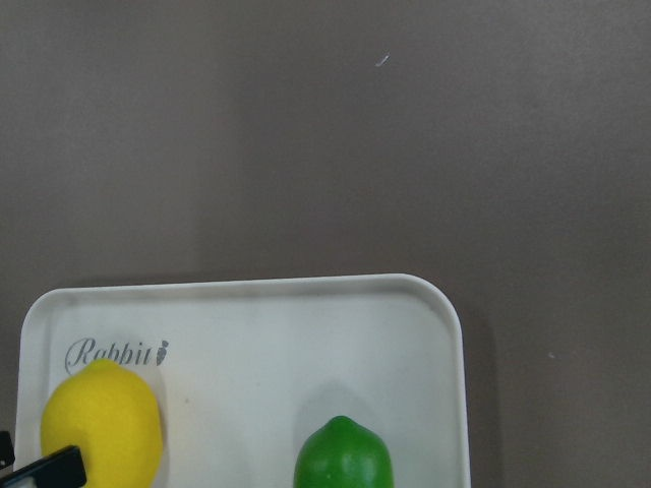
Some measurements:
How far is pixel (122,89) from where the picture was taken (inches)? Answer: approx. 14.0 inches
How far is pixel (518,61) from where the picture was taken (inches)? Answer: approx. 10.7 inches
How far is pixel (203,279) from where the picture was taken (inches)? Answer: approx. 12.5 inches
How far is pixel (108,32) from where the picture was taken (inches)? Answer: approx. 14.5 inches
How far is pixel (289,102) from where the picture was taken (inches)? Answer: approx. 12.3 inches
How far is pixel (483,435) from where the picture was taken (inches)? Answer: approx. 10.0 inches
